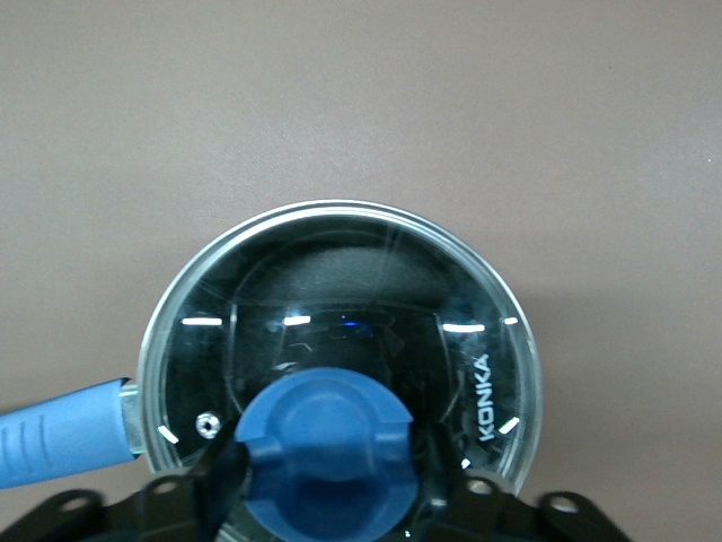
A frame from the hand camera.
<question>How far does the round blue knob @ (327, 453) lie from the point of view of this shot?</question>
<answer>14.3 centimetres.</answer>
<question>Work out how far the point at (195, 330) is from the camera's viewpoint.</question>
<answer>19.4 centimetres.</answer>
<question>How far into the scene is the point at (249, 460), counting from the camera?</question>
<answer>14.5 centimetres.</answer>
<question>Is the point at (414, 130) less than 20 centimetres from the camera? Write 1 for yes and 0 for no.</question>
<answer>0</answer>
<question>Report the depth value at the point at (213, 163).</question>
<answer>26.3 centimetres.</answer>
<question>At what distance from the camera does the point at (109, 112) appear?</question>
<answer>26.0 centimetres.</answer>
